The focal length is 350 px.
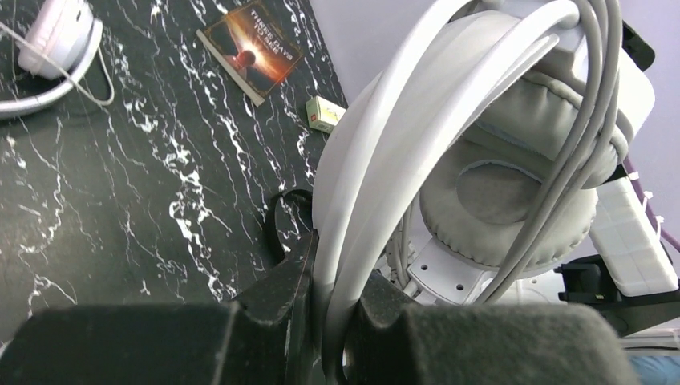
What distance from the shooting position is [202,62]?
1.733 ft

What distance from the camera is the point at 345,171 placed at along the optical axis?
90 millimetres

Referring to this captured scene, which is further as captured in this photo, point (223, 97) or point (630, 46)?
point (223, 97)

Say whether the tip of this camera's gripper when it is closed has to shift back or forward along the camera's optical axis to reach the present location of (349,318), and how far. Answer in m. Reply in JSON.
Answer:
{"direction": "back", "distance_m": 0.109}

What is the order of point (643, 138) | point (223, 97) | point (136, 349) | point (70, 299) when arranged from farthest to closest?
1. point (643, 138)
2. point (223, 97)
3. point (70, 299)
4. point (136, 349)

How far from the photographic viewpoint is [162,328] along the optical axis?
0.03 m

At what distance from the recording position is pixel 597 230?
0.39 metres

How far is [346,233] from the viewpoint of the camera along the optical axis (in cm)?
9.4

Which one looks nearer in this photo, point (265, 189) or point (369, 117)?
point (369, 117)

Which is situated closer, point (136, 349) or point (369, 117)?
point (136, 349)

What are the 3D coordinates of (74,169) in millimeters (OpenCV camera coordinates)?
(-265, -27, 349)

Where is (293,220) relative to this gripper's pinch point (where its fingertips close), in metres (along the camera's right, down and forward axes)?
(-0.065, 0.025, 0.437)

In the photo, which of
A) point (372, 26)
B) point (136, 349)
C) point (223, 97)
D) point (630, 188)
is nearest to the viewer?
point (136, 349)

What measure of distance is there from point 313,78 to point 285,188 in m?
0.31

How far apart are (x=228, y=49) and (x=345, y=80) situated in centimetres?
37.9

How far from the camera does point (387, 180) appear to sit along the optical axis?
88 millimetres

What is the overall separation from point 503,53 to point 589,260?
0.52 metres

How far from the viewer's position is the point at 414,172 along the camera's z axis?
0.08 m

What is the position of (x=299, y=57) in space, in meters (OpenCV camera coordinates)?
(-0.071, -0.285, 0.711)

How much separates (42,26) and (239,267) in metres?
0.33

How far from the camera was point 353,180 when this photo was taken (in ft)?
0.29

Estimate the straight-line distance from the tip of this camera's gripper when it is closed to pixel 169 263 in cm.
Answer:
31.8

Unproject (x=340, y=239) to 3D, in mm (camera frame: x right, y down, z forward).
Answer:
(2, 12, 93)

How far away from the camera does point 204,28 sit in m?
0.55

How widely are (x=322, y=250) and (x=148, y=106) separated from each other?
43.2 cm

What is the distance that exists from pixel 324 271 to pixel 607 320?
49.5cm

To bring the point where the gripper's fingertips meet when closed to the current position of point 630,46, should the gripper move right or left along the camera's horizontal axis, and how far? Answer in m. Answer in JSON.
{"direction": "right", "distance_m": 0.240}
